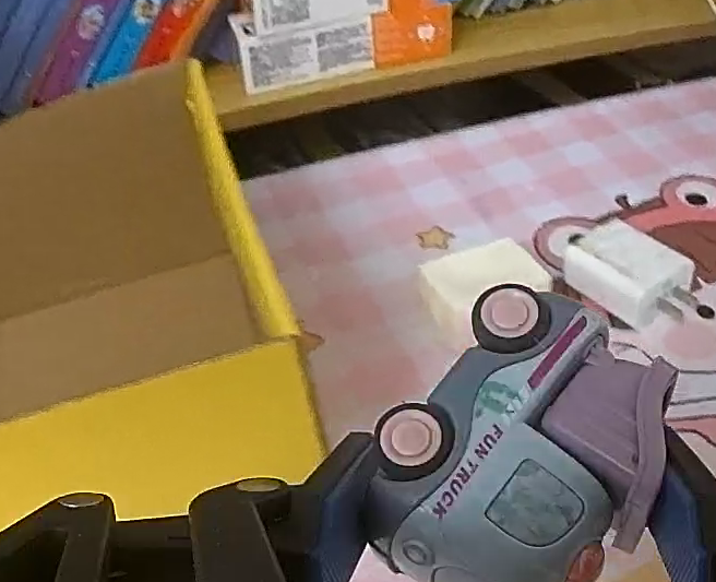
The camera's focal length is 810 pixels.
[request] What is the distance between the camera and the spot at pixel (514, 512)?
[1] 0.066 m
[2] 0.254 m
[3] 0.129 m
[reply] 3
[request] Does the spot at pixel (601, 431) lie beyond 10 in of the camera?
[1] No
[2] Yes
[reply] 1
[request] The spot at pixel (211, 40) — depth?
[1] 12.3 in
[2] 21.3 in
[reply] 2
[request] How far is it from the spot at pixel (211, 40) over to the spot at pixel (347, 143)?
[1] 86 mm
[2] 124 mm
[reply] 2
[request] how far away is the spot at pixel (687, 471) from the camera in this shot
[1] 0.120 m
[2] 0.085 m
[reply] 1
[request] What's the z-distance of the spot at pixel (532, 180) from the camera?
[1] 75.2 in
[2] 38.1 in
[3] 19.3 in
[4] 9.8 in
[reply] 3
